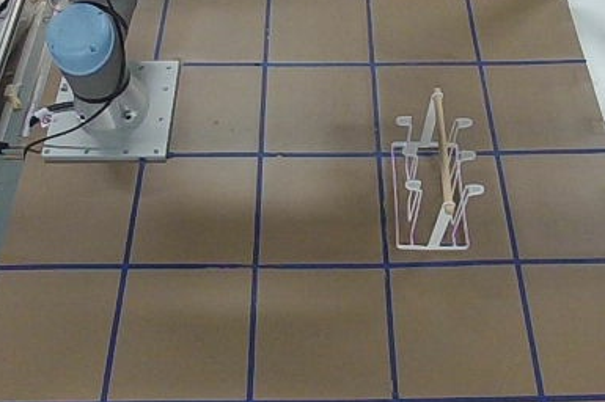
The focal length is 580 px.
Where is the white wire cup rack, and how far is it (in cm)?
(429, 193), 112.6 cm
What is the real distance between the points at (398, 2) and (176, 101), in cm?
58.0
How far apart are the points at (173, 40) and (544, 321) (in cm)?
97.8
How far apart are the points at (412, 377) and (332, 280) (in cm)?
21.5
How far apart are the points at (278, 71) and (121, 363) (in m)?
0.68
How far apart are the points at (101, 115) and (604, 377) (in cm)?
102.7
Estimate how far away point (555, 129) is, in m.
1.20
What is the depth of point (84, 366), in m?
0.97
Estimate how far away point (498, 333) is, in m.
1.00
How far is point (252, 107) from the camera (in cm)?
124.0
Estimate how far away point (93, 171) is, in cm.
116.1
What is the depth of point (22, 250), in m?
1.08
